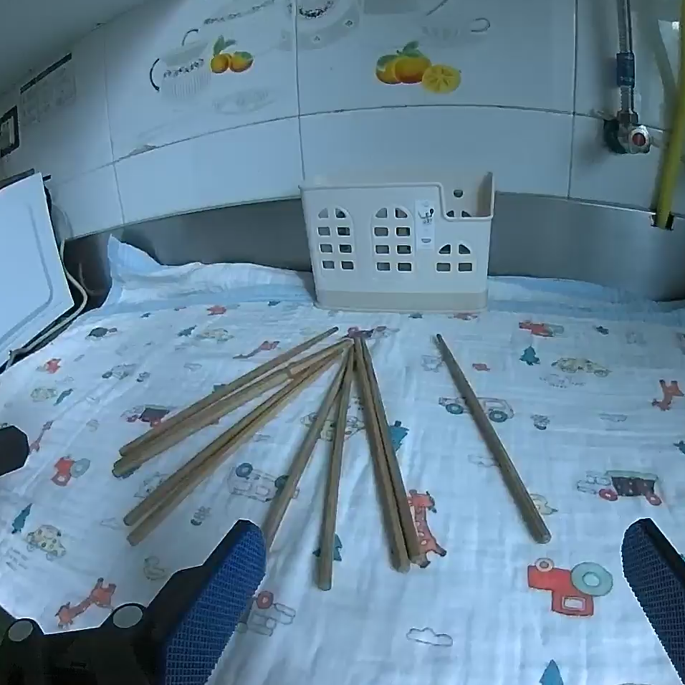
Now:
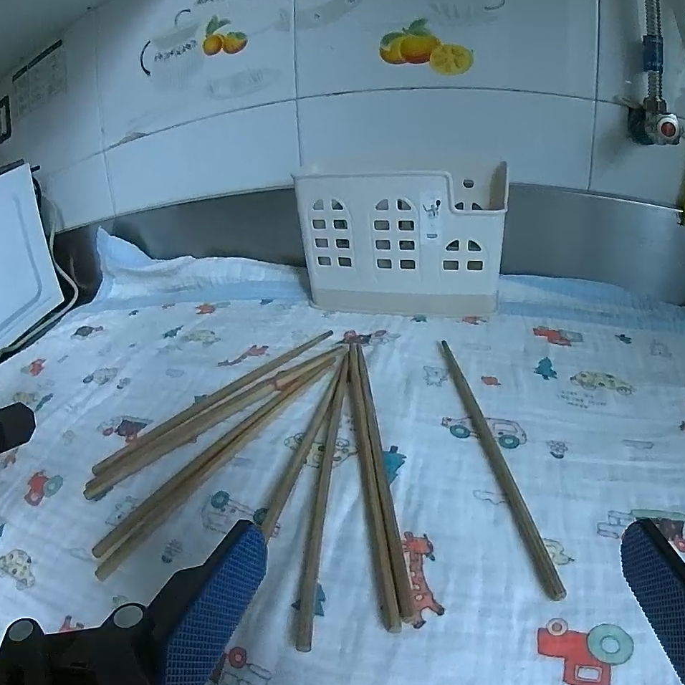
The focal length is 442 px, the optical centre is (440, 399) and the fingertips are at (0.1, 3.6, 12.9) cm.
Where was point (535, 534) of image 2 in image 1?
[523, 490]
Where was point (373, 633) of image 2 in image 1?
[385, 572]
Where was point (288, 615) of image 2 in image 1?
[310, 561]
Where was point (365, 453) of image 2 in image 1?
[373, 427]
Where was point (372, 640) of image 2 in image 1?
[384, 579]
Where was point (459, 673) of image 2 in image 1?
[461, 604]
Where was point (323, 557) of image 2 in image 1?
[339, 512]
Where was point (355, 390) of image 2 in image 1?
[361, 376]
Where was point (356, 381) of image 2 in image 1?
[362, 369]
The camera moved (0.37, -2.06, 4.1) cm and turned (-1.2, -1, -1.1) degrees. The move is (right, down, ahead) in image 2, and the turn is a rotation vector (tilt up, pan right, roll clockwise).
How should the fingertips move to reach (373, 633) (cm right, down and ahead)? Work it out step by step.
In image 1: (385, 572)
Lens distortion: too large to triangulate
Depth by eye: about 18.1 cm
Right of the camera: about -3.1 cm
Down from the camera: about 10.7 cm
Offset = (right, down, depth) - fingertips = (-3.1, 10.7, 18.1) - (0.1, 3.6, 12.9) = (-3.2, 7.1, 5.2) cm
Between the fingers? no
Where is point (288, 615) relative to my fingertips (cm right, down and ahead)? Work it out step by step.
In image 1: (310, 561)
Lens distortion: too large to triangulate
Depth by eye: about 18.5 cm
Right of the camera: about -7.3 cm
Down from the camera: about 10.4 cm
Offset = (right, down, depth) - fingertips = (-7.3, 10.4, 18.5) - (0.1, 3.6, 12.9) = (-7.4, 6.8, 5.6) cm
Between the fingers? no
